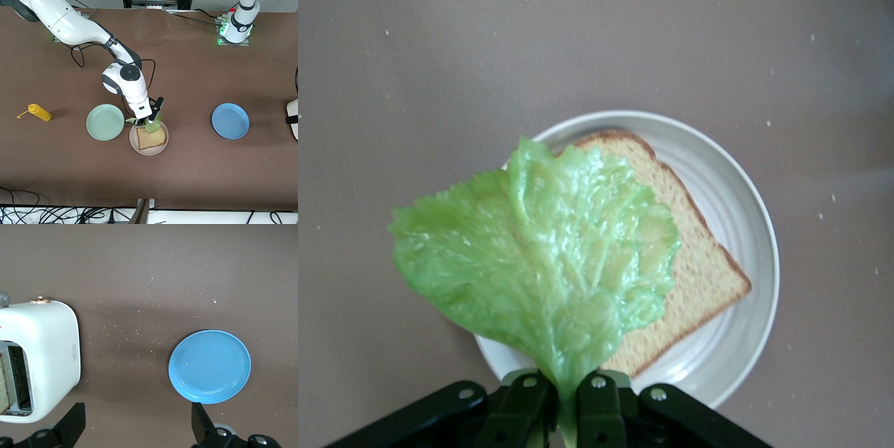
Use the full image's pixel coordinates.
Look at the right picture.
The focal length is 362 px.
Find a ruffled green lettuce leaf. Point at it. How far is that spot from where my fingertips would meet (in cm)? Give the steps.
Where the fingertips would meet: at (574, 357), depth ≈ 16.4 cm
Ruffled green lettuce leaf: at (542, 261), depth ≈ 11.7 cm
Forward = object depth - fingertip depth = 11.7 - 16.4 = -4.7 cm
Right of the fingertips ≈ -0.7 cm
Down from the fingertips ≈ -4.8 cm
Total distance = sqrt(forward^2 + right^2 + down^2) = sqrt((-4.7)^2 + (-0.7)^2 + (-4.8)^2) = 6.8 cm
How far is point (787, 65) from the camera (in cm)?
28.4
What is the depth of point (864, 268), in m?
0.282
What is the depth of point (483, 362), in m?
0.225
